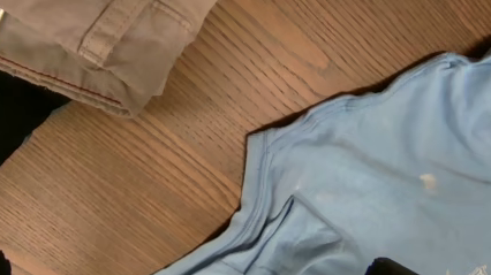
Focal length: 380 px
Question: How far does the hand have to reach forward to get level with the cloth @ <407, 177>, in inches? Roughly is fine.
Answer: 8 inches.

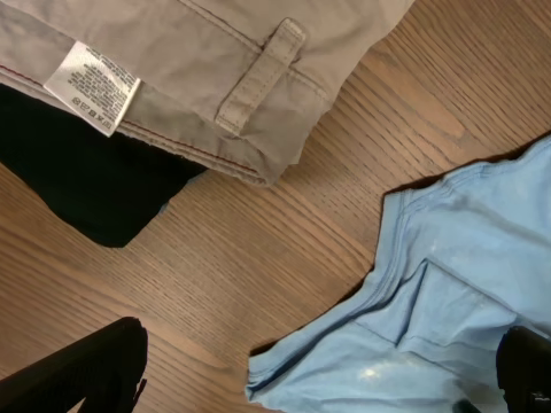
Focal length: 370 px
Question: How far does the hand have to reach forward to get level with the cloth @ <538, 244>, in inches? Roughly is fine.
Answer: 8 inches.

